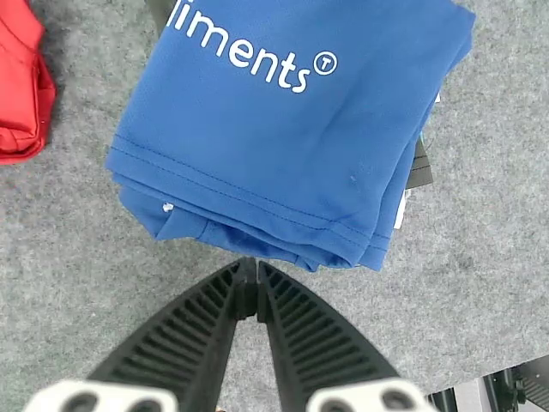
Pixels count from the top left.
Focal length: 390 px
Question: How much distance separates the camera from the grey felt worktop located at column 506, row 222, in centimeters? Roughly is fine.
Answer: 33 cm

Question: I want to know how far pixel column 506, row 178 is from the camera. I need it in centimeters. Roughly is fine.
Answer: 32 cm

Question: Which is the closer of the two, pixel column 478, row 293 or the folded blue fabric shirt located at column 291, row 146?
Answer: the folded blue fabric shirt located at column 291, row 146

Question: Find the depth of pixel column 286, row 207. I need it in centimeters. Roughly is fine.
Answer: 20 cm

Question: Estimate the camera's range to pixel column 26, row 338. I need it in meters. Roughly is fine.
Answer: 0.26 m

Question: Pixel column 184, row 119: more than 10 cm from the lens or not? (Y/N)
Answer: Y

